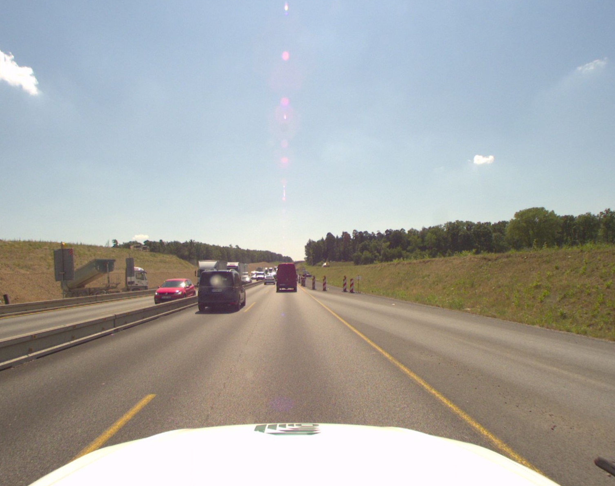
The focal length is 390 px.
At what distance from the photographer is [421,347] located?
322 inches

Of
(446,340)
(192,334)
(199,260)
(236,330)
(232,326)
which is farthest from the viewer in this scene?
(199,260)

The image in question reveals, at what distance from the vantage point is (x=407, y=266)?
4354 cm

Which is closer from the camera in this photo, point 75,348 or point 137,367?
point 137,367

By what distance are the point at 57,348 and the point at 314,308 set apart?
11.6m

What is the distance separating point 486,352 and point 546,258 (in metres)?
16.1

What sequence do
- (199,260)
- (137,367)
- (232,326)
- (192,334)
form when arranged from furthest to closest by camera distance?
(199,260)
(232,326)
(192,334)
(137,367)

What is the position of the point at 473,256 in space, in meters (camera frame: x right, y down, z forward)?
(12.09, 1.06, 29.94)

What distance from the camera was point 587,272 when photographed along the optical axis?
55.5ft

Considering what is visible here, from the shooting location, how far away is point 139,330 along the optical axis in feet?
36.0

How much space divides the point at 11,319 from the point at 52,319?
178 cm

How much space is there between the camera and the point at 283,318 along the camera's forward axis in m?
13.8

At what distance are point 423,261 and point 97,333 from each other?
34.5 m

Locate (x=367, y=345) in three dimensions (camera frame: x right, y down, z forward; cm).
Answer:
(126, 217, 840)

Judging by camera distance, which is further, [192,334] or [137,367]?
[192,334]

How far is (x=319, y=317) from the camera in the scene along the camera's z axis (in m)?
14.4

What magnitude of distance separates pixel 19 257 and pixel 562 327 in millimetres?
82648

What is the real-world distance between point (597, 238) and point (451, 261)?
13324 mm

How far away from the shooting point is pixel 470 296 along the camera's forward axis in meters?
22.7

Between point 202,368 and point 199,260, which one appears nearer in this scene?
point 202,368

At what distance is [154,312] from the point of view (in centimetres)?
1413

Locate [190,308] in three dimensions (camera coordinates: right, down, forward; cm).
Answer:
(-573, 315, 1861)

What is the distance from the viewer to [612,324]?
12629mm
